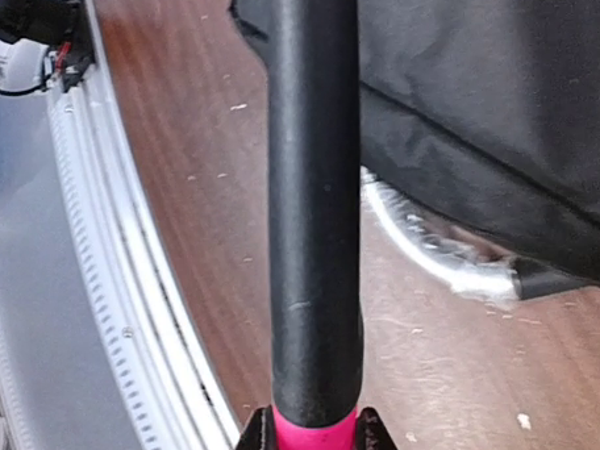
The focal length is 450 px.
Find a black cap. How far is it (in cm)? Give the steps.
Pixel: (312, 163)
Endpoints: (269, 188), (359, 187)
Size in pixels = √((359 − 269)² + (188 − 187)²) = 90 px
Real size ≈ 1.2 cm
Distance = focal length × real size / size in pixels = 450 × 1.2 / 90 = 6.0 cm
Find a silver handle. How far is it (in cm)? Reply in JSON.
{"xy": [434, 258], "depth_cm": 22.5}
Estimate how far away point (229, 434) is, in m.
0.290
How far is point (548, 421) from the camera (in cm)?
18.0
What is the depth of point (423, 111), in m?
0.153
